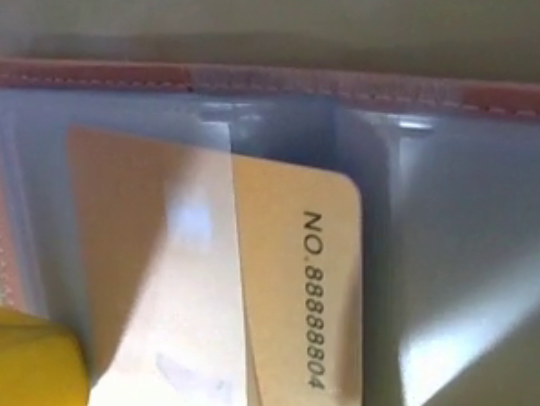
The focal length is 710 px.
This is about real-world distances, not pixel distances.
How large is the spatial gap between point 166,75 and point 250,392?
49 mm

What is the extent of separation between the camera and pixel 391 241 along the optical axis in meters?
0.090

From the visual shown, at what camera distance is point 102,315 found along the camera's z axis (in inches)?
4.85

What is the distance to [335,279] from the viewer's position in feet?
0.293

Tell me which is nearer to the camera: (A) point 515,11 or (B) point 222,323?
(A) point 515,11

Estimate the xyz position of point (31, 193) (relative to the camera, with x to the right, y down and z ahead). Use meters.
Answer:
(-0.042, -0.002, 0.129)

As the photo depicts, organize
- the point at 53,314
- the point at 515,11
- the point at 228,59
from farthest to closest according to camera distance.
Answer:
the point at 53,314 > the point at 228,59 > the point at 515,11

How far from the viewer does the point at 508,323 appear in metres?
0.084

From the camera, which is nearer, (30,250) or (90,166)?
(90,166)

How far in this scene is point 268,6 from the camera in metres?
0.095

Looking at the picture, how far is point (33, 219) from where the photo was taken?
130mm

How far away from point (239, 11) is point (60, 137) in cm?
3.9

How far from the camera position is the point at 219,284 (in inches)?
4.02

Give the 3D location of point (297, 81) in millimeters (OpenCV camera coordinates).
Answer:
(4, -16, 94)

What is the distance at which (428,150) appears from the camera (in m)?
0.084

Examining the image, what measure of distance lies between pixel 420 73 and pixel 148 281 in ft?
0.179

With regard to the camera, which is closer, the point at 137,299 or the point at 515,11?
the point at 515,11

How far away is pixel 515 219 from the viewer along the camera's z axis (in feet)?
0.262

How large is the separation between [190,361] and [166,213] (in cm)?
2.4

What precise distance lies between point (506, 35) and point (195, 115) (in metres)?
0.042

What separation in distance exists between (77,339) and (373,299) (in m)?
0.062

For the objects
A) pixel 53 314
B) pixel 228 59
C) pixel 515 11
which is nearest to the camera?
pixel 515 11

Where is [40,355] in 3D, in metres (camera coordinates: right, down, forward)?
(-0.038, 0.025, 0.119)
